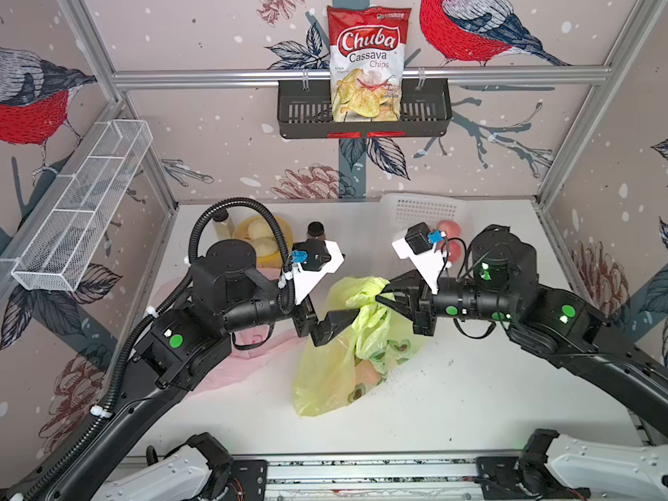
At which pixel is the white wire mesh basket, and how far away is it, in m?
(82, 203), 0.801 m
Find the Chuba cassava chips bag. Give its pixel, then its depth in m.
(366, 80), 0.871 m
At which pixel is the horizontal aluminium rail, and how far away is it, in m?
(509, 73), 0.964 m
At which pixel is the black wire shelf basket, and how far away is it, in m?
(305, 108), 0.958 m
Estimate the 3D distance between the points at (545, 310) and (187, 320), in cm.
43.0
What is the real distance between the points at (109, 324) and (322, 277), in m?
0.736
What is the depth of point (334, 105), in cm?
90.7
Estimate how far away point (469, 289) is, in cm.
52.3
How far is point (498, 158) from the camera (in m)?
1.189
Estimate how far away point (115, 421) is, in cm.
40.8
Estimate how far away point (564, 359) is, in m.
0.452
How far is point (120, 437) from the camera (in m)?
0.405
